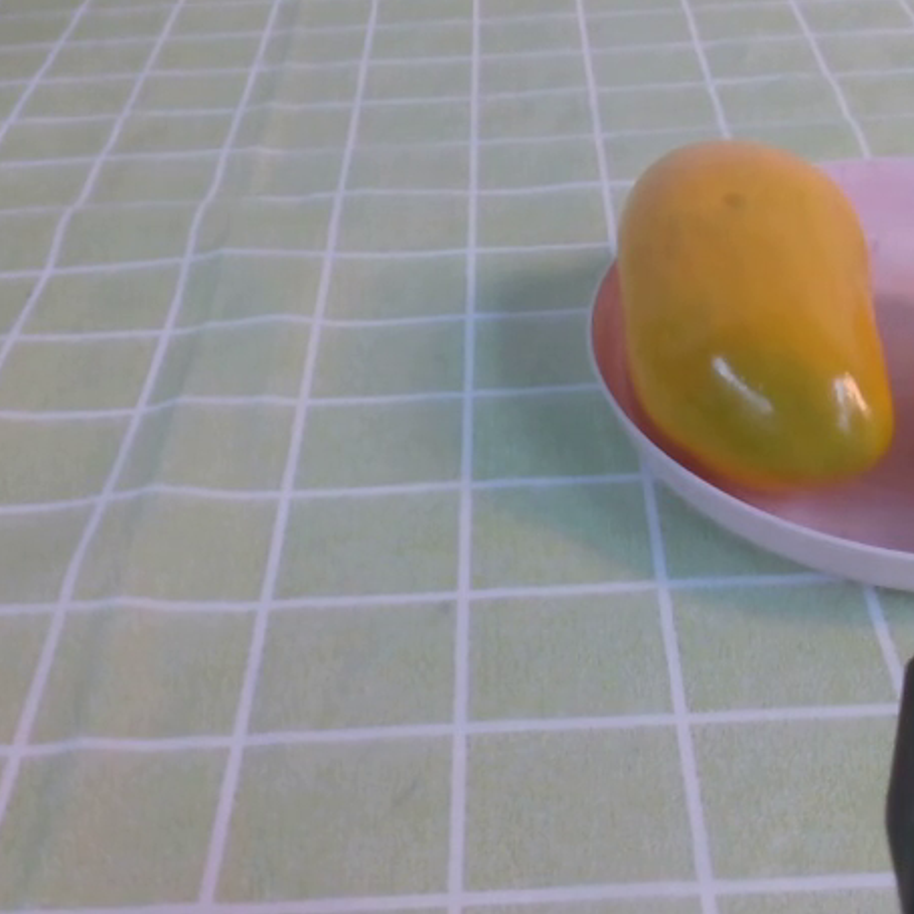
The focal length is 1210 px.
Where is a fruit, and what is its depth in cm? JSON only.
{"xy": [749, 329], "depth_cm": 28.0}
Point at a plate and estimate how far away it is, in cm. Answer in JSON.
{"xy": [902, 530], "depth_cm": 29.5}
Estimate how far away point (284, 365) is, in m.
0.365
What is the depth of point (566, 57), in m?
0.525
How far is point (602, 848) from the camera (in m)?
0.239
